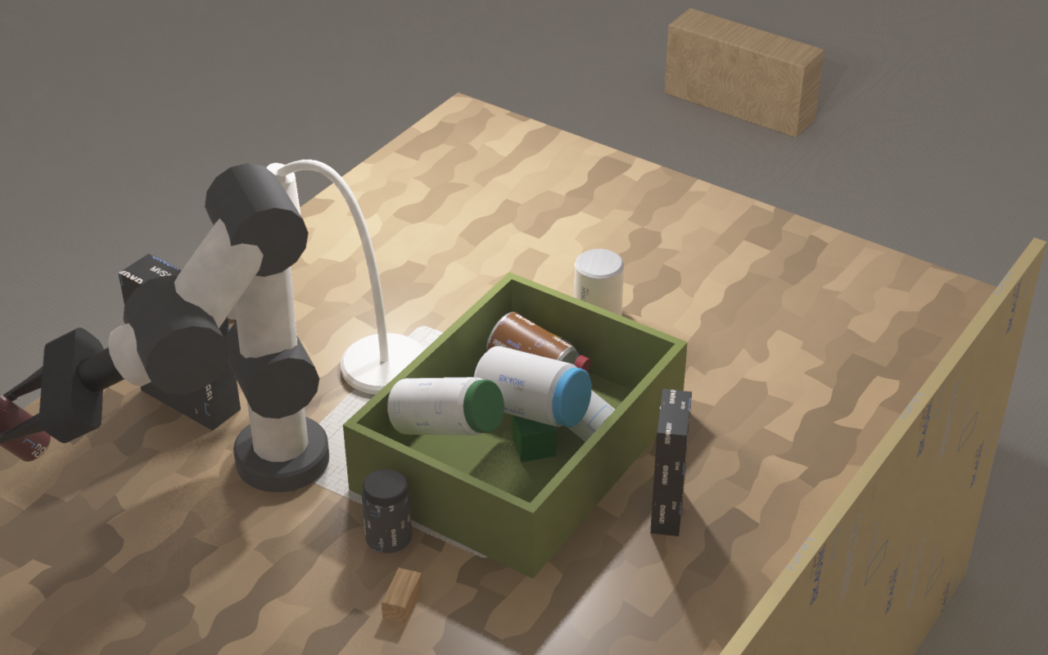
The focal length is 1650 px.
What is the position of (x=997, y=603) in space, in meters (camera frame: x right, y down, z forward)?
(0.844, 0.491, 2.949)

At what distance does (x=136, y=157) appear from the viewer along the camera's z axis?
4.076m

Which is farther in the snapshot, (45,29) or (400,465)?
(45,29)

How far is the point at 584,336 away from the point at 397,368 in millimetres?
279

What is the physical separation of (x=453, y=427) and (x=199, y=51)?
102.37 inches

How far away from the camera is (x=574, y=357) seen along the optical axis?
7.661 feet

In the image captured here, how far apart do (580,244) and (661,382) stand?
47.7cm

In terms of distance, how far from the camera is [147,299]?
1.961 m

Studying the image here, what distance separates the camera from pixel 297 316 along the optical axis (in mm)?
2562

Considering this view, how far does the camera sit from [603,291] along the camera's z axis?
97.46 inches

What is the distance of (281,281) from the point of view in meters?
2.081

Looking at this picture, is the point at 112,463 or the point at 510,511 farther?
the point at 112,463

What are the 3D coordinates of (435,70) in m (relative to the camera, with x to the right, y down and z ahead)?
(-0.236, -0.683, 4.401)

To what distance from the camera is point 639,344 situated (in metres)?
2.360

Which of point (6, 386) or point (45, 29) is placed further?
point (45, 29)

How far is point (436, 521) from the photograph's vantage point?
218.9cm

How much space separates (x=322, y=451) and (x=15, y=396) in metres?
0.422
